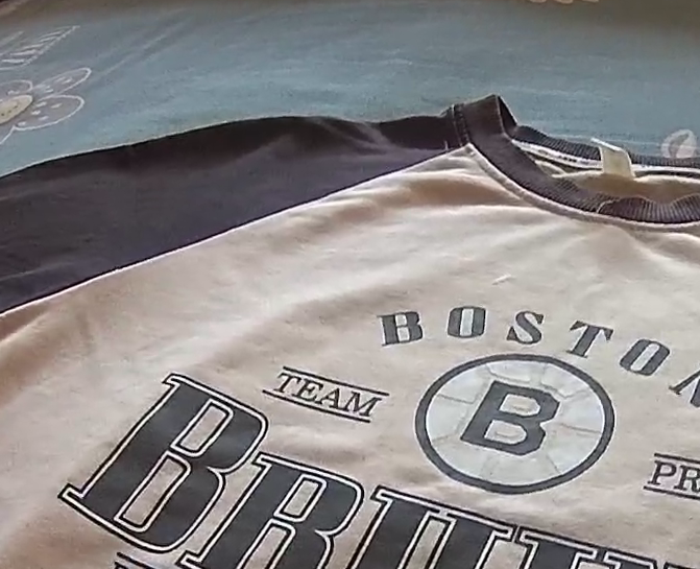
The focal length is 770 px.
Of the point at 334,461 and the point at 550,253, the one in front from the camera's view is the point at 334,461.
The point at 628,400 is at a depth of 0.235 m.
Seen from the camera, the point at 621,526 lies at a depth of 0.195 m.
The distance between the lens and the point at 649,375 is 0.242 m.
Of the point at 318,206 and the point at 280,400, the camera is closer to the point at 280,400.
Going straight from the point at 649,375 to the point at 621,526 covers 0.065 m.
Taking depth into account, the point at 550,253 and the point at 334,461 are 0.134 m apart.
